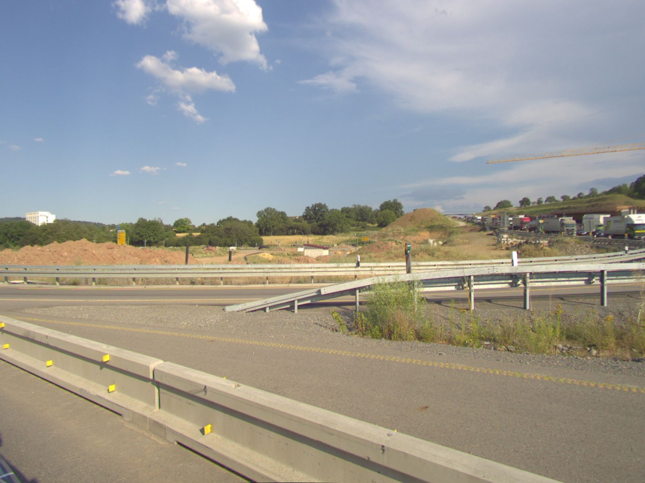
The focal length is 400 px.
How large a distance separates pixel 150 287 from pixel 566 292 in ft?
48.5

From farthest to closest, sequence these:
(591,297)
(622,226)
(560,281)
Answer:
1. (622,226)
2. (591,297)
3. (560,281)

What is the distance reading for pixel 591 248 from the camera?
182 ft

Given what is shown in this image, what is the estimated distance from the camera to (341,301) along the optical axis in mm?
10742

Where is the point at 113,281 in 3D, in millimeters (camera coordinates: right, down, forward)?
(-10653, 1977, 19675)

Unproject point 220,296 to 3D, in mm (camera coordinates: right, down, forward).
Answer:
(-3321, 1743, 12834)

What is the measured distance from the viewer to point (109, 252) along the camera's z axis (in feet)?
167

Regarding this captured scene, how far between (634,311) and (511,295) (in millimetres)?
2747

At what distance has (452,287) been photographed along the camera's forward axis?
9872 mm

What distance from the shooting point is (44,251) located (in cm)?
4565

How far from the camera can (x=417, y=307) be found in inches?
314

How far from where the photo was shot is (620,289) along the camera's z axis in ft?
42.9

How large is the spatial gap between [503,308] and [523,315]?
1.79 ft

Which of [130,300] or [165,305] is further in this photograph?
[130,300]

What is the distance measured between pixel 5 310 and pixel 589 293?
15433 millimetres

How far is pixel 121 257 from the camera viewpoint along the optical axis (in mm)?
50630

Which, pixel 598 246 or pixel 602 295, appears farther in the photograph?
pixel 598 246

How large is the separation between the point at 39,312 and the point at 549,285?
12147mm

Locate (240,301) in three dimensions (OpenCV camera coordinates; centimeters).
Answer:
(-232, 164, 1114)

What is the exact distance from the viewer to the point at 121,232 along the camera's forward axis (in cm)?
7502

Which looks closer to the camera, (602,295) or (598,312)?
(598,312)

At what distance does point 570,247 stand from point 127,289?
162 ft

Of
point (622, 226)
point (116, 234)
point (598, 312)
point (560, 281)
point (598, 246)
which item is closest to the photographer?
point (598, 312)
